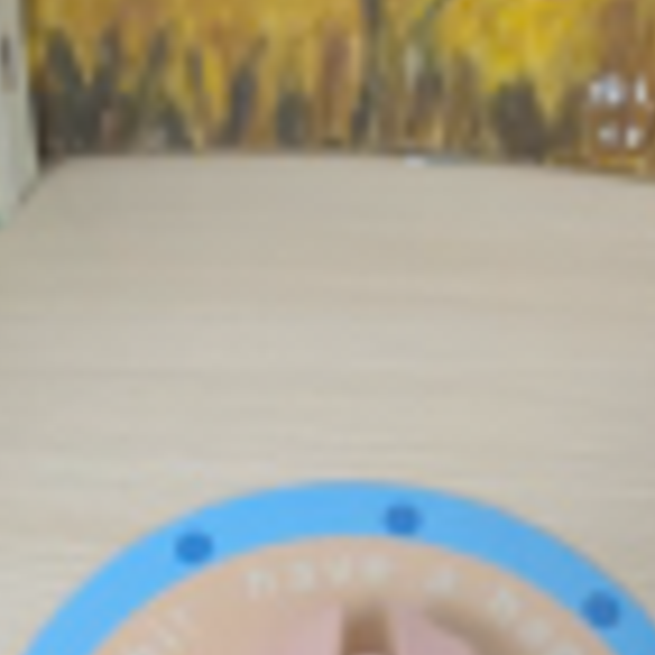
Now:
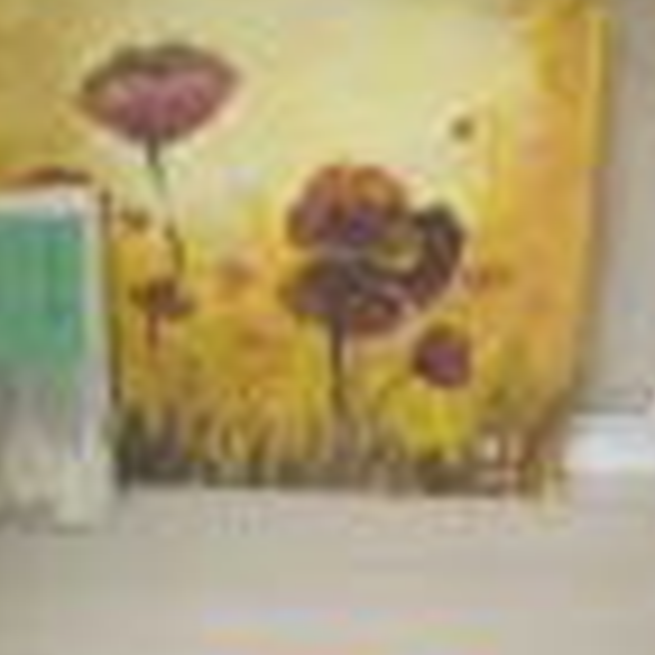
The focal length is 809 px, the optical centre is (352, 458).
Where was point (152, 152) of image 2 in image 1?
out of view
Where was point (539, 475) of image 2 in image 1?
out of view
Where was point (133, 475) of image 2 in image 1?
[57, 139]
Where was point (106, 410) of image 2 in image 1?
[13, 41]
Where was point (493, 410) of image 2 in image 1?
[614, 29]
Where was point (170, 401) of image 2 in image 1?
[110, 21]
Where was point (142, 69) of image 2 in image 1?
out of view
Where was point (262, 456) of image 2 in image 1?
[252, 96]
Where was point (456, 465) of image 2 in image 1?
[555, 115]
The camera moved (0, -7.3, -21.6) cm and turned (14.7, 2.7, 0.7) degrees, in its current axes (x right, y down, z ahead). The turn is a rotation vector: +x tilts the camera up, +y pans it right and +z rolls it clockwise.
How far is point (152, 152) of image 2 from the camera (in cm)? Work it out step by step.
Same point in image 1: out of view, so can't triangulate
Depth ≈ 50.0 cm
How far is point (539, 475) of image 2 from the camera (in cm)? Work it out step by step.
Same point in image 1: out of view, so can't triangulate
Depth ≈ 60.2 cm
